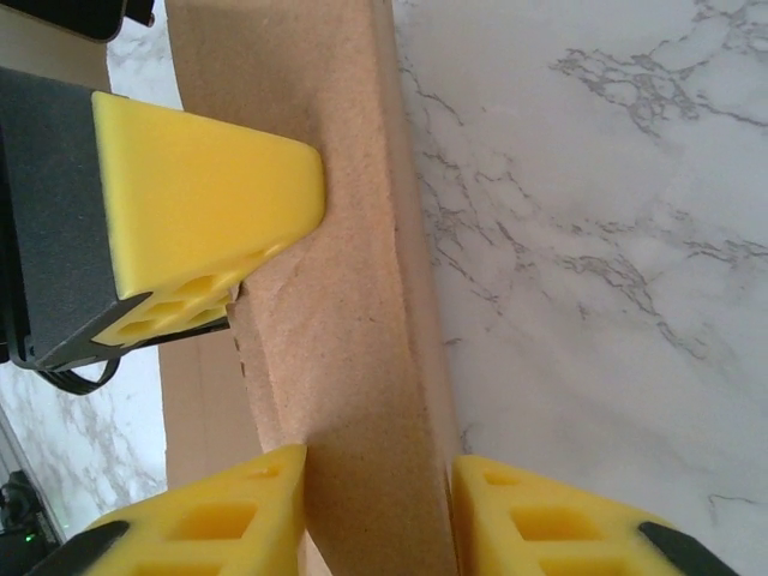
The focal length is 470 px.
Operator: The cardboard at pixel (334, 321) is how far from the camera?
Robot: The cardboard at pixel (334, 321) appears at a camera distance of 84 mm.
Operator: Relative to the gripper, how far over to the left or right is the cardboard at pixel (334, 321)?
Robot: The horizontal offset in the image from the tool tip to the cardboard at pixel (334, 321) is 9 mm to the left.
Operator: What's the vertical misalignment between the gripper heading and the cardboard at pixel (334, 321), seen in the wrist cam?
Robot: Aligning the fingers with the cardboard at pixel (334, 321), as seen in the wrist camera, takes a vertical move of 32 mm up.
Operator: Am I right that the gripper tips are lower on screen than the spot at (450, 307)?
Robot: Yes.
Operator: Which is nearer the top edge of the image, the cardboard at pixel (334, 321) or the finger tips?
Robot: The cardboard at pixel (334, 321) is nearer the top of the image than the finger tips.
